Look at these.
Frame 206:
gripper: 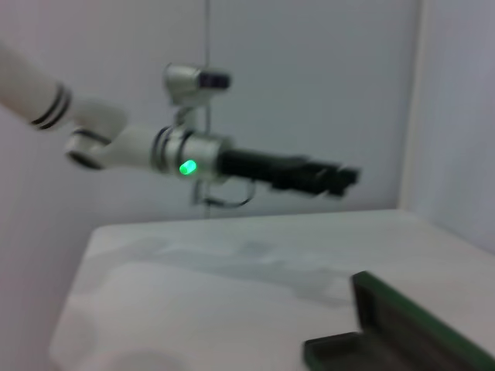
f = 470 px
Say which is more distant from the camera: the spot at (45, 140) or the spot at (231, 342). spot at (45, 140)
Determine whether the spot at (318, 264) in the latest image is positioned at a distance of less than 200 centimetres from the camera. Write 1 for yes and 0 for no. 1
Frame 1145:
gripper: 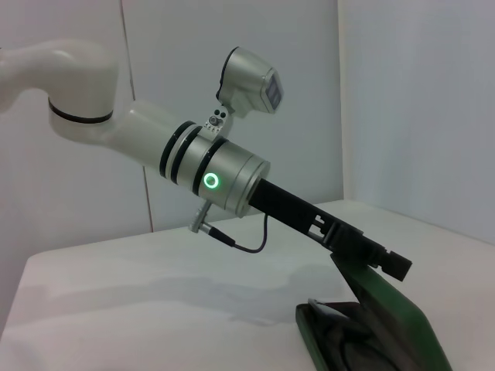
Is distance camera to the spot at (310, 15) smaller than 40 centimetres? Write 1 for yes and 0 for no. 0
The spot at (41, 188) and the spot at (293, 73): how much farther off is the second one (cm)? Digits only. 12.7
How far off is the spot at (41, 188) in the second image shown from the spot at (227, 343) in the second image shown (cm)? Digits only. 42.3
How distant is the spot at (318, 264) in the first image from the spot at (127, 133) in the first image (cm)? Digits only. 31.6
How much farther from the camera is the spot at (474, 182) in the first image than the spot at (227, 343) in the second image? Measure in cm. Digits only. 28.6
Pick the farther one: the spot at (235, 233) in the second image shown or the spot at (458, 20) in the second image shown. spot at (235, 233) in the second image shown
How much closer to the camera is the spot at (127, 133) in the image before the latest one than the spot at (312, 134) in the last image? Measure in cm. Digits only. 34.4
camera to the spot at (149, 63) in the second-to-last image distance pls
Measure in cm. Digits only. 73.0
